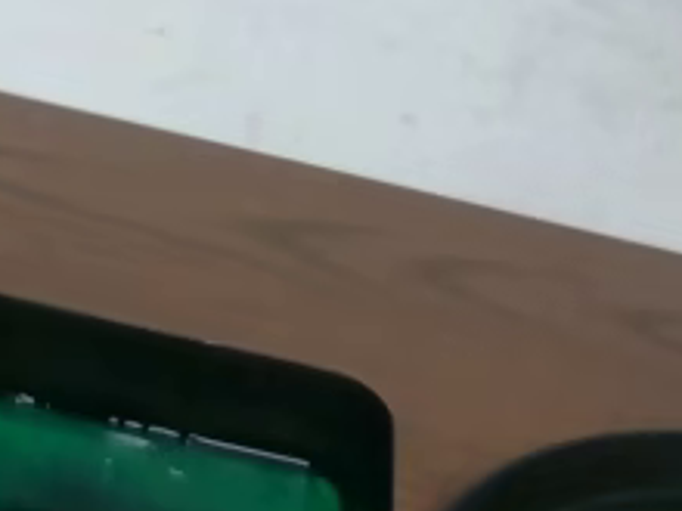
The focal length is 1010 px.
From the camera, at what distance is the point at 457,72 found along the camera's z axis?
0.58 m

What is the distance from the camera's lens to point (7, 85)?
60.2 centimetres

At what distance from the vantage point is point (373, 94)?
1.946 ft

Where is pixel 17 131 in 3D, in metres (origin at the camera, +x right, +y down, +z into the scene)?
(-0.186, -0.071, 0.567)

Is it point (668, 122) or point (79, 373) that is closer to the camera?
point (79, 373)

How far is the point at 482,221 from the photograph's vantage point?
0.61 meters

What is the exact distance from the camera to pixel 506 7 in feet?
1.86

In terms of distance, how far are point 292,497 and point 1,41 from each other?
0.36 metres

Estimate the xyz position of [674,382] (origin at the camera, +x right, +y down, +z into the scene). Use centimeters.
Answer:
(16.0, 6.2, 50.1)

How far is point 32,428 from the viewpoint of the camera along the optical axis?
0.35 metres

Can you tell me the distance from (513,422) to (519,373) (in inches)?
1.56

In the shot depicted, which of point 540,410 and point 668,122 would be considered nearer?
point 540,410

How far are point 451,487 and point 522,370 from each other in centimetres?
10.4

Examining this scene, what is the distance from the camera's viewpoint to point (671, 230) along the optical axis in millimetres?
627

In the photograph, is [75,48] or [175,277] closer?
[175,277]

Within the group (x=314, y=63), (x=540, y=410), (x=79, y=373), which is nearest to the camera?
(x=79, y=373)

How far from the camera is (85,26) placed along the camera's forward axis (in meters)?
0.58

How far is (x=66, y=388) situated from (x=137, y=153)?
9.49 inches

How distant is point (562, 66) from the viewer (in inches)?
22.87

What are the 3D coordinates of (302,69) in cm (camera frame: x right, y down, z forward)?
(-2.4, -10.6, 58.8)

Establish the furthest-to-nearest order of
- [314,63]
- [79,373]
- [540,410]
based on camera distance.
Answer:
[314,63], [540,410], [79,373]

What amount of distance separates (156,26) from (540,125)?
0.23 metres

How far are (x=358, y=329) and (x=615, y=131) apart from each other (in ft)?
0.73
